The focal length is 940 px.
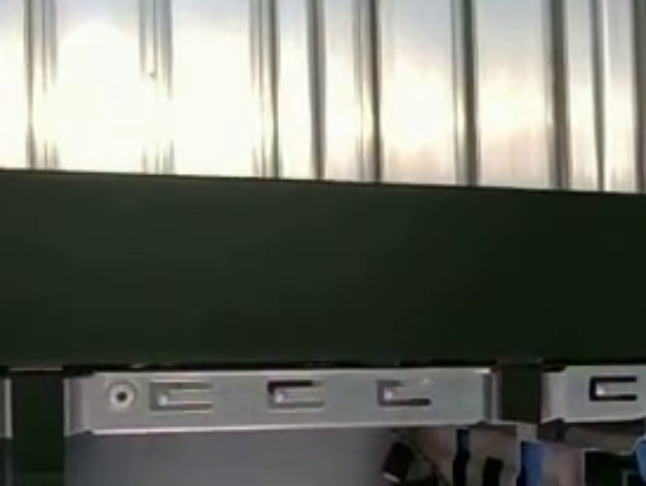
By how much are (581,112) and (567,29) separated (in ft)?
0.114

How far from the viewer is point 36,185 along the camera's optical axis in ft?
0.573

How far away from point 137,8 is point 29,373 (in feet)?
0.713

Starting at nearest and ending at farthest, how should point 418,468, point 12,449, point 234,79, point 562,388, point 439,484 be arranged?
point 12,449, point 562,388, point 439,484, point 418,468, point 234,79

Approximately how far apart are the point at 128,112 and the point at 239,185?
18.6 cm

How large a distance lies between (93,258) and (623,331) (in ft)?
0.352

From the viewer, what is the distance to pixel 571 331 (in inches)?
7.46

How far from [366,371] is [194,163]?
0.623 feet

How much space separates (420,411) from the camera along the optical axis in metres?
0.186

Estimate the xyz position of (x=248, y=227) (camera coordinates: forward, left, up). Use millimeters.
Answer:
(181, 14, 3)

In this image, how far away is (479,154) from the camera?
0.379 meters

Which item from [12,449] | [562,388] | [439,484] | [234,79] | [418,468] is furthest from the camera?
[234,79]

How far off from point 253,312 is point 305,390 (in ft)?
0.061

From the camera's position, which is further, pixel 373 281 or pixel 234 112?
pixel 234 112

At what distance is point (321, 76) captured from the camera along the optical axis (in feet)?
1.217

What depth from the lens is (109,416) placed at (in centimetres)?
17.5

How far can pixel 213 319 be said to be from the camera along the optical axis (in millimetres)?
177

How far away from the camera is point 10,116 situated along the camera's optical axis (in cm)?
34.9

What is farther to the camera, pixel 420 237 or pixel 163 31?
pixel 163 31

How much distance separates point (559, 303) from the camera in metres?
0.190

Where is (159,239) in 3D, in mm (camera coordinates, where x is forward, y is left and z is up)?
(177, 30, 0)

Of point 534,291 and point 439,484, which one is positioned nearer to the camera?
point 534,291

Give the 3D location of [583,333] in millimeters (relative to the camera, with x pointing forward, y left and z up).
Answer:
(190, -54, -19)
